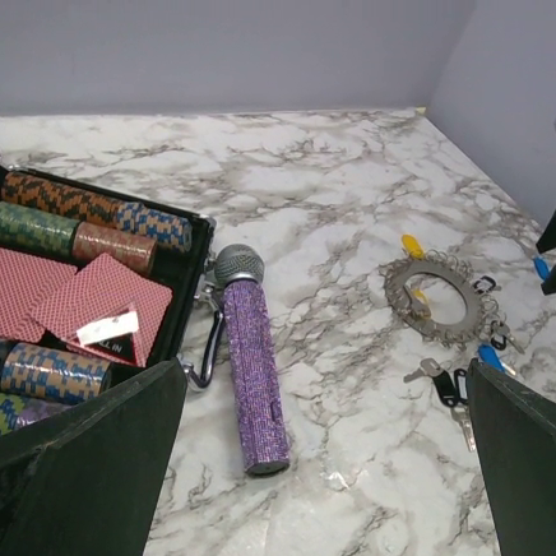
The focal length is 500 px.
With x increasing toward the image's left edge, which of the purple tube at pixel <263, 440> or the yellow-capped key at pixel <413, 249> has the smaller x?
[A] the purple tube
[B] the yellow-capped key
B
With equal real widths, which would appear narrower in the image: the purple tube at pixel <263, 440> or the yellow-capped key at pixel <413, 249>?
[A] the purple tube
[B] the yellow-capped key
B
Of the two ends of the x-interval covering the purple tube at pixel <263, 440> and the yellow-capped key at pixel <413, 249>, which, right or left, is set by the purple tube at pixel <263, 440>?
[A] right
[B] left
B
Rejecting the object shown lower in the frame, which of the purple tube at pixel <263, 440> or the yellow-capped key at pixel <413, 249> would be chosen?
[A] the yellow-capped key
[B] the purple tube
A
